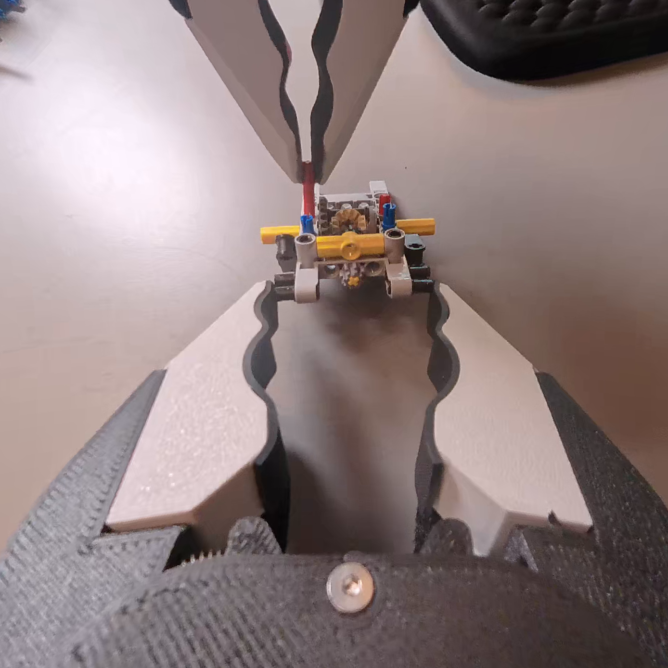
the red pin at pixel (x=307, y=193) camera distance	15.7 cm
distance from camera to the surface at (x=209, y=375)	9.3 cm
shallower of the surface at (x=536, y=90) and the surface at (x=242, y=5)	The surface at (x=242, y=5)
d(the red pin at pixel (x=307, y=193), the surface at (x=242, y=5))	6.5 cm
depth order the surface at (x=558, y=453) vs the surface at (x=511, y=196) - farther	The surface at (x=511, y=196)
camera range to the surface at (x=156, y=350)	16.8 cm
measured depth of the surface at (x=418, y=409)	15.5 cm
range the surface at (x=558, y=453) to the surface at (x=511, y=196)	16.0 cm
